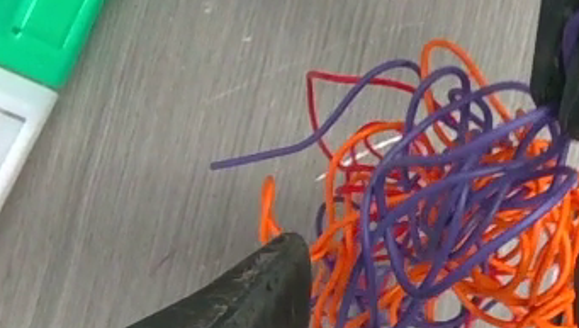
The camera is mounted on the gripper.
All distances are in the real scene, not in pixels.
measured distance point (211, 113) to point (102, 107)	4.8 centimetres.
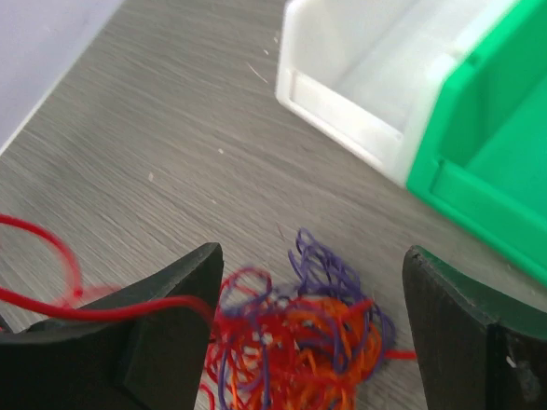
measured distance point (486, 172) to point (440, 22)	13.3 centimetres.
